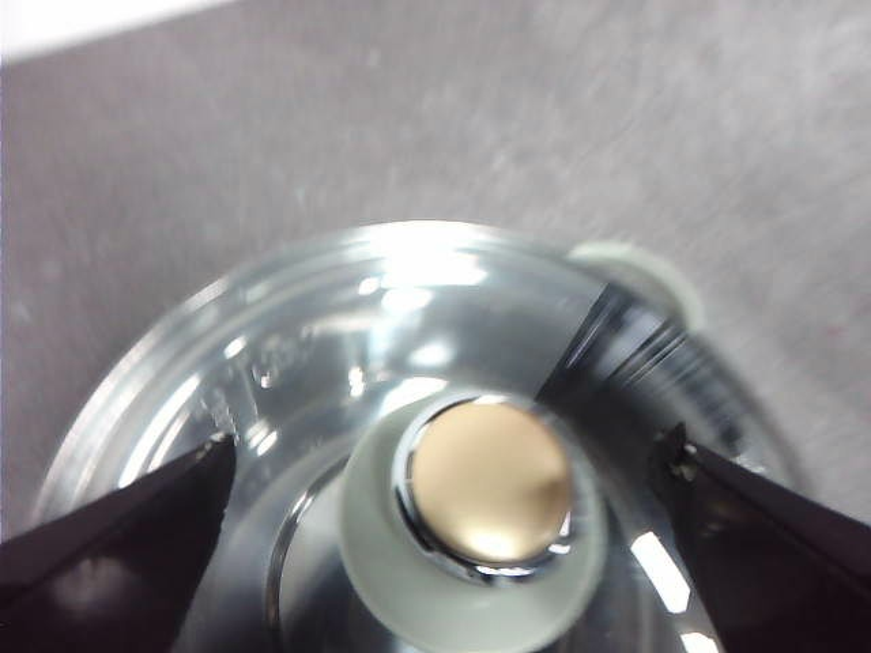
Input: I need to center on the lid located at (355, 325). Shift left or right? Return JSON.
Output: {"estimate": "left"}
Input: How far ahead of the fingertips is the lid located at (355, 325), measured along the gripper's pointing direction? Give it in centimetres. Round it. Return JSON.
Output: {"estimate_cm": 12}
